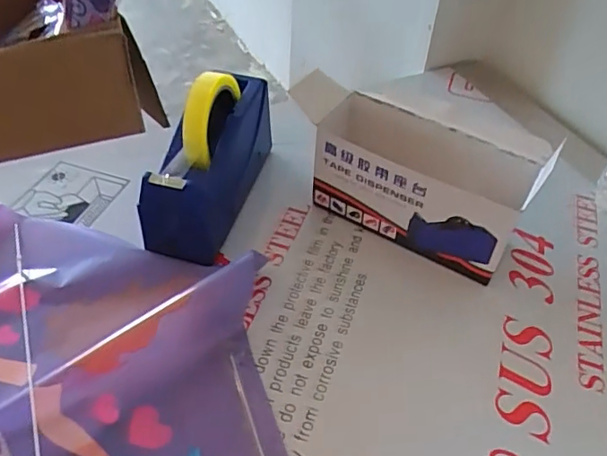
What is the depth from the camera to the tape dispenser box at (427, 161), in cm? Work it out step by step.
Edges: (294, 86), (532, 200)
True size parallel to the image plane: about 26.8 cm
Apparent size = sqrt((532 - 294)^2 + (200 - 86)^2) = 264 px
Focal length: about 530 px
Distance from the camera = focal length * true size / apparent size = 530 * 26.8 / 264 = 53.8 cm
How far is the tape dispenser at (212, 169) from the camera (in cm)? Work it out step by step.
Edges: (249, 75), (160, 254)
True size parallel to the image plane: about 20.4 cm
Apparent size = sqrt((249 - 160)^2 + (254 - 75)^2) = 200 px
Distance from the camera = focal length * true size / apparent size = 530 * 20.4 / 200 = 54.1 cm
